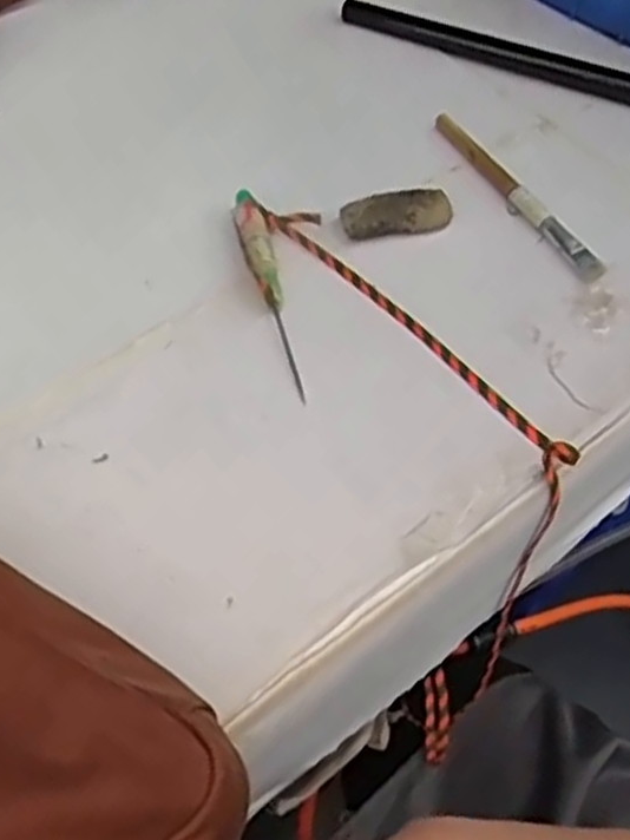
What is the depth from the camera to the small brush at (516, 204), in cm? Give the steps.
Edges: (435, 119), (600, 277)
Actual span across the line of sight ~ 11.1 cm
Span in the image = sqrt((600 - 435)**2 + (277 - 119)**2) = 228 px
Focal length ~ 920 px
Distance = focal length * actual span / span in the image = 920 * 11.1 / 228 = 44.8 cm
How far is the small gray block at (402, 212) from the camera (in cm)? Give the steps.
Edges: (340, 220), (452, 207)
Actual span across the line of sight ~ 5.3 cm
Span in the image = sqrt((452 - 340)**2 + (220 - 207)**2) = 113 px
Distance = focal length * actual span / span in the image = 920 * 5.3 / 113 = 43.2 cm
